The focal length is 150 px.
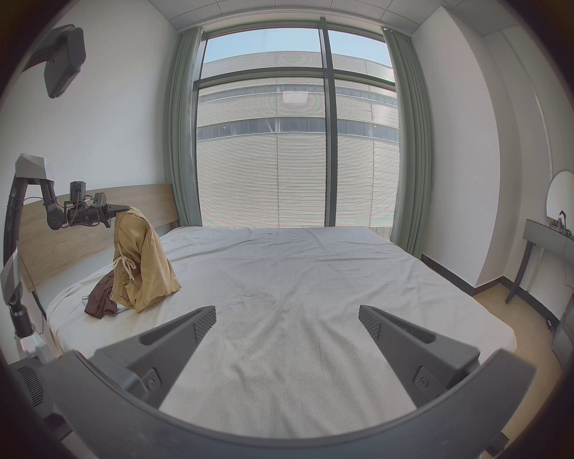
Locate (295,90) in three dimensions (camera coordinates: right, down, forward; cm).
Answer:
(9.7, -145.1, 128.3)

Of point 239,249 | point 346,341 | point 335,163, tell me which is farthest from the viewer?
point 335,163

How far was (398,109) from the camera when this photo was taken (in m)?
1.136

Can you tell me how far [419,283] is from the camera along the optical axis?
1.722 feet

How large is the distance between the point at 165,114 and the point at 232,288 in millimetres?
1889

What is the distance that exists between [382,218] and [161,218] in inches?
87.22

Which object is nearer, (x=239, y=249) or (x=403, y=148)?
(x=239, y=249)

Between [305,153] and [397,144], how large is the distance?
39.17 inches

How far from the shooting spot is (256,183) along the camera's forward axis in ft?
4.979

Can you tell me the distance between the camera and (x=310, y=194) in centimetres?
155.0

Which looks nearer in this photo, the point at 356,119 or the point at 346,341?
the point at 346,341

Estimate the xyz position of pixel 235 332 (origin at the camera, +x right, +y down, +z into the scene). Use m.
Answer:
(-0.147, 0.293, 0.382)

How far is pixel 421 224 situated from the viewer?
1309 millimetres

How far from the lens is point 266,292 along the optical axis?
1.841ft

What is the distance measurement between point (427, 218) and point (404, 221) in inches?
12.18

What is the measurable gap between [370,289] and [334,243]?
51.3cm

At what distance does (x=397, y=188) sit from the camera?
1.369 meters

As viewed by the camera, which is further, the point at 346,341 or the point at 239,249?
the point at 239,249

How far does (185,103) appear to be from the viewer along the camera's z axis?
3.626ft

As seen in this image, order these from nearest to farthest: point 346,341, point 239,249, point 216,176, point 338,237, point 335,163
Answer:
1. point 346,341
2. point 239,249
3. point 338,237
4. point 335,163
5. point 216,176

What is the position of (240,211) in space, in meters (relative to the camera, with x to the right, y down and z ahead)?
(-0.482, -0.195, 1.578)

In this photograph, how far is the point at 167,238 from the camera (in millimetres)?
1130

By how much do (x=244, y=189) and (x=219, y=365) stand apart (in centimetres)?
147.6
